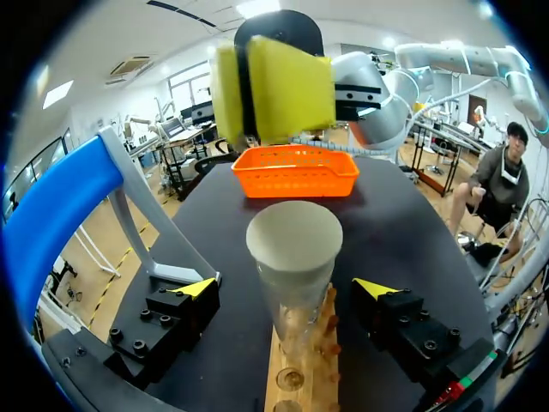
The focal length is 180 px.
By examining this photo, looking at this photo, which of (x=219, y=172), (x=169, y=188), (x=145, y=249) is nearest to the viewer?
(x=145, y=249)

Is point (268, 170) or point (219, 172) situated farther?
point (219, 172)

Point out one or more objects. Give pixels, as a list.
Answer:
- test tube [293,258]

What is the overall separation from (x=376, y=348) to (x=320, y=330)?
0.08 m

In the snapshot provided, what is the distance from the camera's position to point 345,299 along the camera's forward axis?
0.755 feet

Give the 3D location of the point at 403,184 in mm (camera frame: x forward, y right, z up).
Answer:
(458, 361, 93)

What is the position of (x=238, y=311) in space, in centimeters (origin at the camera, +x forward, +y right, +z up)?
(23.1, -6.6, -13.9)

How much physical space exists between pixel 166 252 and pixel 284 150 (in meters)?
0.40

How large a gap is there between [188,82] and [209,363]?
6621mm

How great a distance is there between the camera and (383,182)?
0.47 meters

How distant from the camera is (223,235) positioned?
35.9 cm

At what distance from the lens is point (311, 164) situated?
509 mm

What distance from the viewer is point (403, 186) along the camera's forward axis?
0.45m

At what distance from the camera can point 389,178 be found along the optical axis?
1.590 feet

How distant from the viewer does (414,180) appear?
183.1cm

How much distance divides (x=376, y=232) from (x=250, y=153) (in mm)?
387

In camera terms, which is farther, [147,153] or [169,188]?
[147,153]

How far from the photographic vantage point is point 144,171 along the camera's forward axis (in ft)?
11.18
